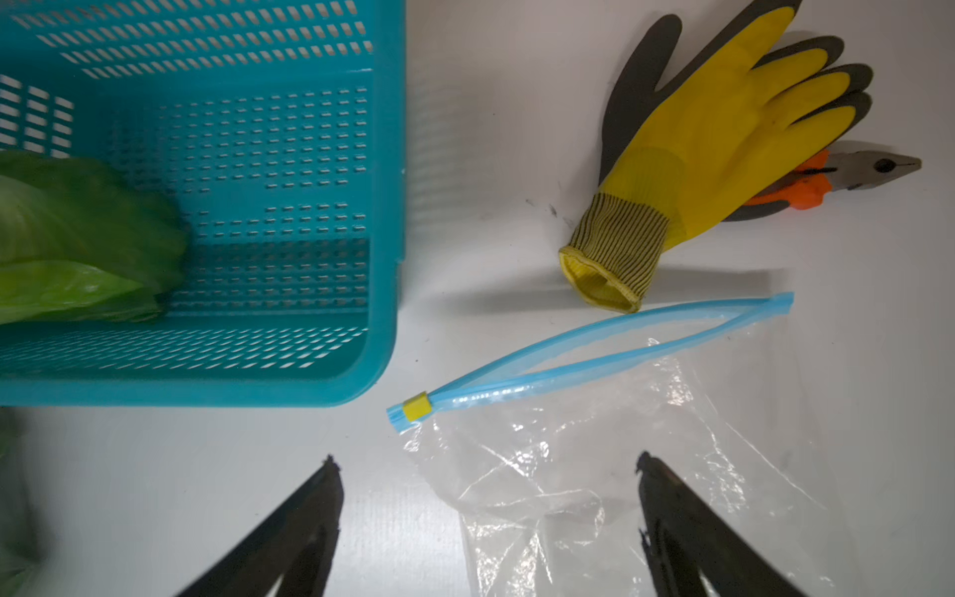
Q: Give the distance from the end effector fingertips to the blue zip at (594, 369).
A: 6.6 inches.
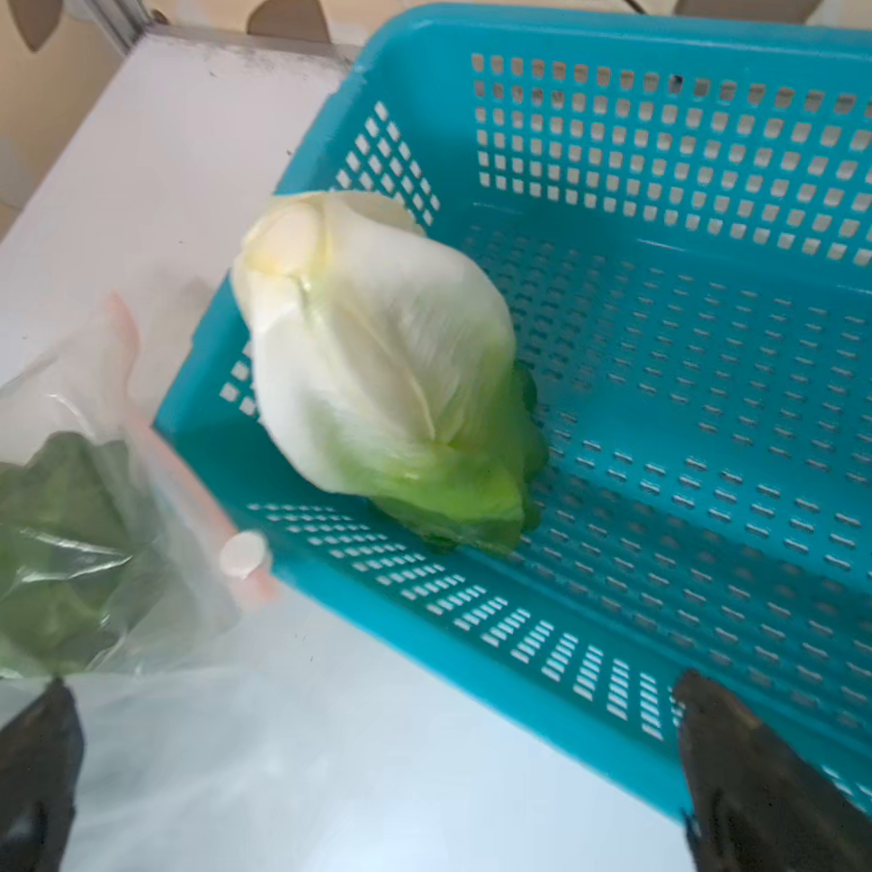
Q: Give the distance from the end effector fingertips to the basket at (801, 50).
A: 10.8 inches.
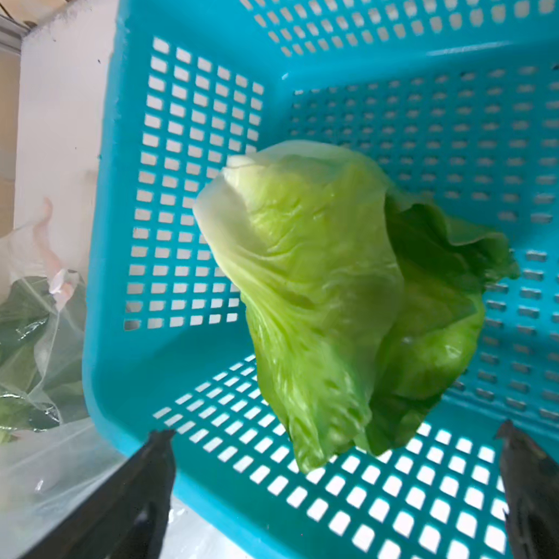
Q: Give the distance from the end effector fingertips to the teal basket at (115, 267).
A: 7.2 inches.
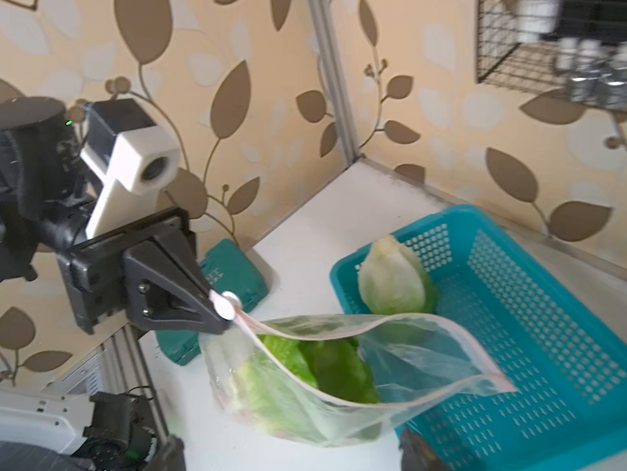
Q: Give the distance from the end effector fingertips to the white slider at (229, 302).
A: 5.6 inches.
